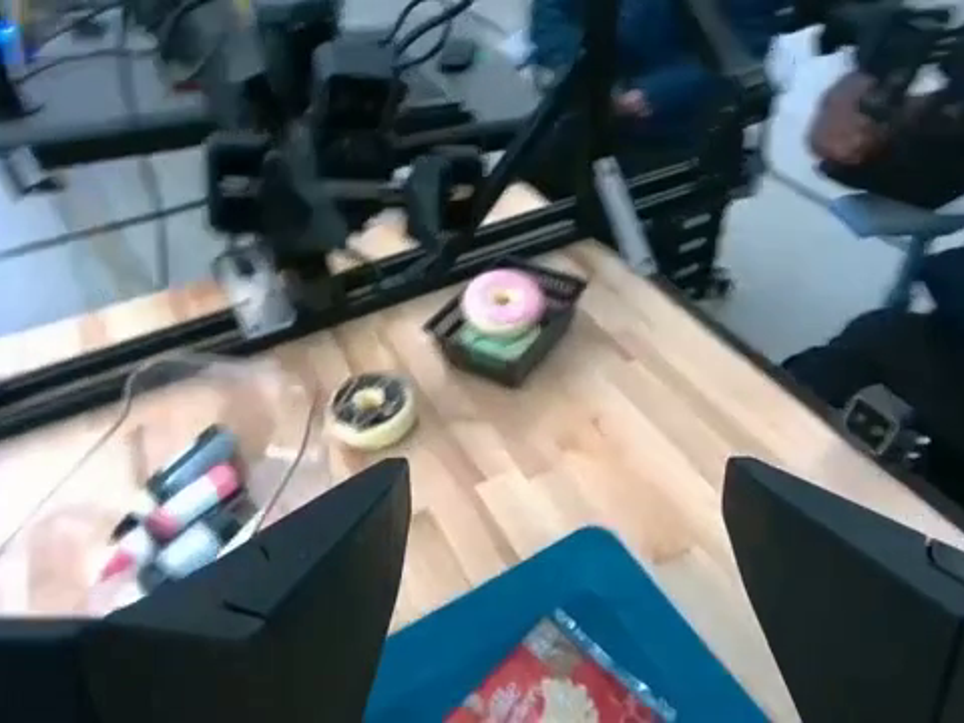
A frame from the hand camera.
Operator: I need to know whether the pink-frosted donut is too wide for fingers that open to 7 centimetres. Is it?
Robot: Yes.
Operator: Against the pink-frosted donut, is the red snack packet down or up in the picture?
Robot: Down.
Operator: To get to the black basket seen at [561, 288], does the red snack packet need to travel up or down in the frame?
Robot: Up.
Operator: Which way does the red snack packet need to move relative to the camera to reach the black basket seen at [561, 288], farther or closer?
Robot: Farther.
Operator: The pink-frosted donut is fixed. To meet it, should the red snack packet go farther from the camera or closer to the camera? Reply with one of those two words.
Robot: Farther.
